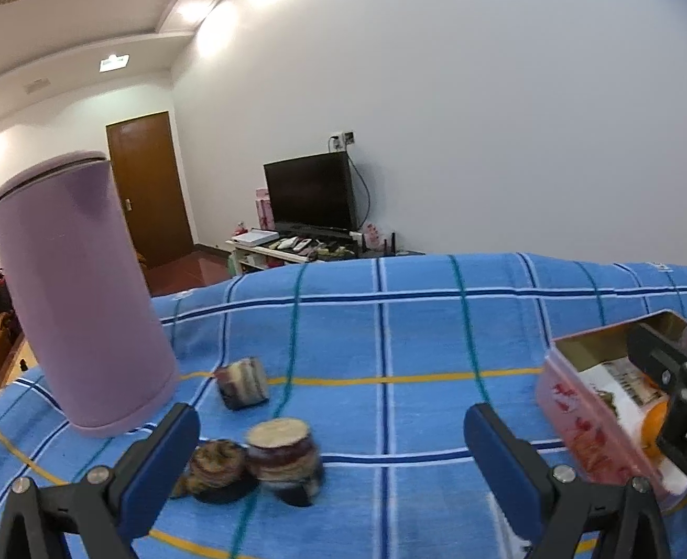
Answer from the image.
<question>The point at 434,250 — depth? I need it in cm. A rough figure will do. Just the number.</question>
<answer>154</answer>
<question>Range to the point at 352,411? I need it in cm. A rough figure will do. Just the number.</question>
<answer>22</answer>
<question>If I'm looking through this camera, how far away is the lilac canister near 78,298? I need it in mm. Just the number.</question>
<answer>177</answer>
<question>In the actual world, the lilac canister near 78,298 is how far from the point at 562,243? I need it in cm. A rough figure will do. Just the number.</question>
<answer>139</answer>
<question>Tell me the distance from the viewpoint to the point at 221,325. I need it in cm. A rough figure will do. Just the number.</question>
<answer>31</answer>
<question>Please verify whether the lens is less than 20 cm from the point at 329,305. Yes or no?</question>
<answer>no</answer>
